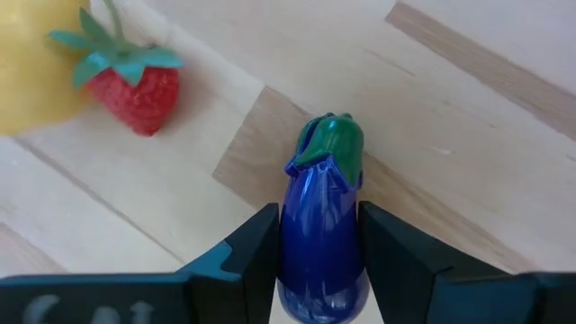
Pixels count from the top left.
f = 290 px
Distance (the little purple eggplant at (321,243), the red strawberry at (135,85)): 3 in.
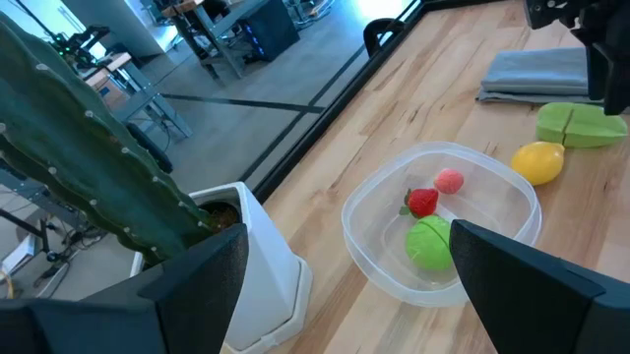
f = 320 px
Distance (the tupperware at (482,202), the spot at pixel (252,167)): 83 in.
